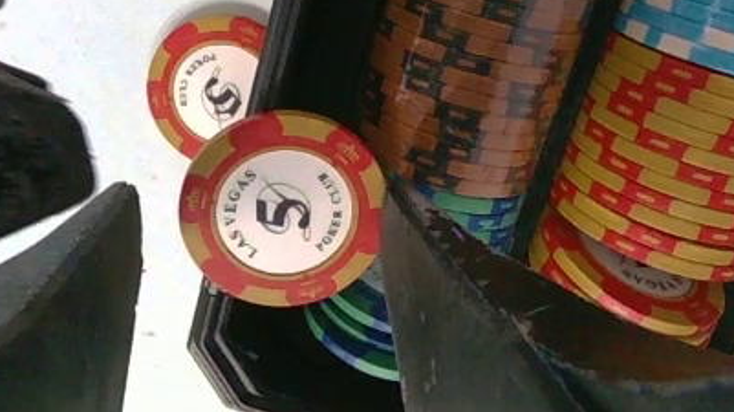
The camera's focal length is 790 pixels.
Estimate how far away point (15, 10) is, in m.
0.205
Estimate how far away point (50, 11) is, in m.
0.204
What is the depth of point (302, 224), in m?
0.147
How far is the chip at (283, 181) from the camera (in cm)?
15.2
